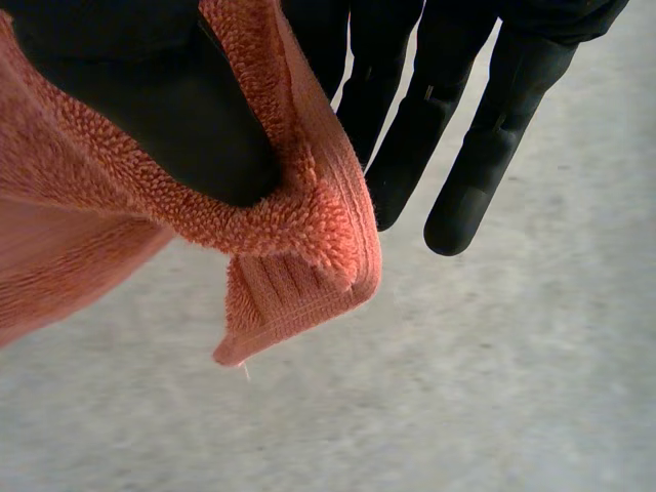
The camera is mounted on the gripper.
the point at (360, 456) camera depth:
65.7 cm
farther-by the point at (526, 315) vs the point at (315, 358):
14.7 cm
Distance (the point at (393, 399), the point at (201, 434)):
30.8 cm
